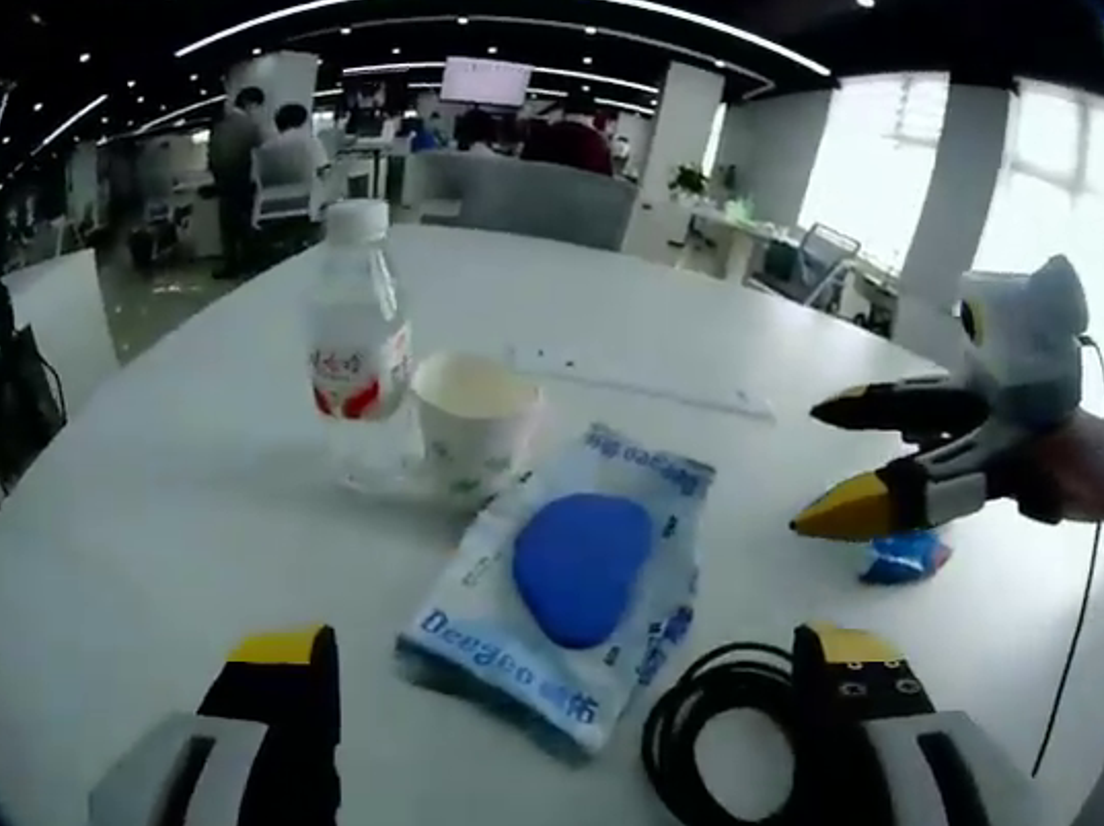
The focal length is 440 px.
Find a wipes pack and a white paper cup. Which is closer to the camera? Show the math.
Wipes pack: at (475, 644), depth ~ 18.0 cm
White paper cup: at (475, 387), depth ~ 25.8 cm
Depths: 18.0 < 25.8
Closer: wipes pack
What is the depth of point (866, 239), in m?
2.760
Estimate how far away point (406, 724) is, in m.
0.157
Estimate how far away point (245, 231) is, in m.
2.271
